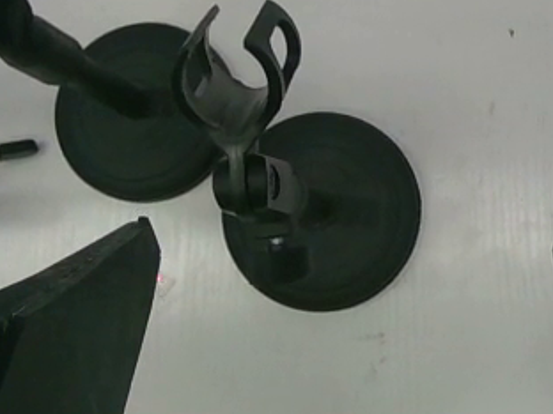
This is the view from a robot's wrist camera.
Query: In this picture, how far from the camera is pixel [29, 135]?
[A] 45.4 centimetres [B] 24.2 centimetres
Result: A
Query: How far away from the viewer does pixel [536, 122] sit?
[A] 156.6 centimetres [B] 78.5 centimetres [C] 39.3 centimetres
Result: C
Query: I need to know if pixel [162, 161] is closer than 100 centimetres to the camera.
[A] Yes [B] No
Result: A
